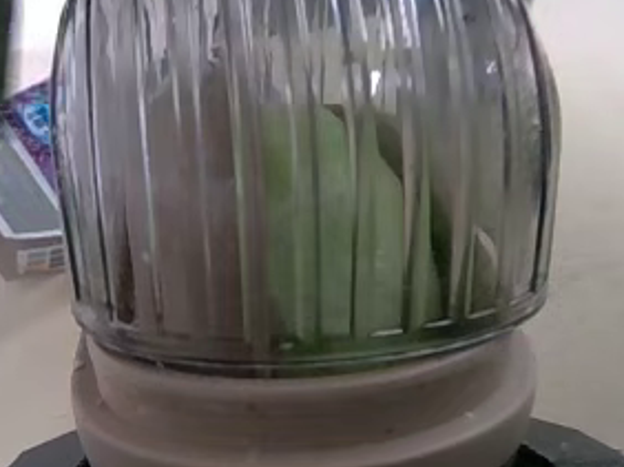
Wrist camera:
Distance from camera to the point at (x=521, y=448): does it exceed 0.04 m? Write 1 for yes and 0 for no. 1
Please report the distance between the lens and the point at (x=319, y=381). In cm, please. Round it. 6 cm.
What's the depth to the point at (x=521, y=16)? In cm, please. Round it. 7 cm.
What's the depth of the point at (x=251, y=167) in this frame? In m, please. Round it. 0.06 m.
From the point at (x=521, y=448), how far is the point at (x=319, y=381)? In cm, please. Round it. 2 cm.
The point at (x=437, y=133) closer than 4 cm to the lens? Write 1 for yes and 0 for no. 0
